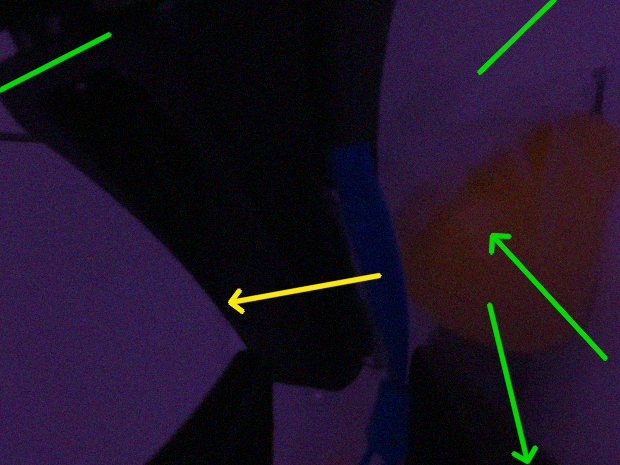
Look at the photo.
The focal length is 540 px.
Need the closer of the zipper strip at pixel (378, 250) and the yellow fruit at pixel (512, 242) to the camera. The zipper strip
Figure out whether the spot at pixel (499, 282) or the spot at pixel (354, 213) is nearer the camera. The spot at pixel (354, 213)
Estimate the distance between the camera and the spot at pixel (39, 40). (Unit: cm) About 6.5 centimeters
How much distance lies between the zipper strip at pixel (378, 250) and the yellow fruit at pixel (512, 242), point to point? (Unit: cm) About 10.0 centimeters
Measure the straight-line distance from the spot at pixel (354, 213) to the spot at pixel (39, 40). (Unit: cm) About 4.5 centimeters
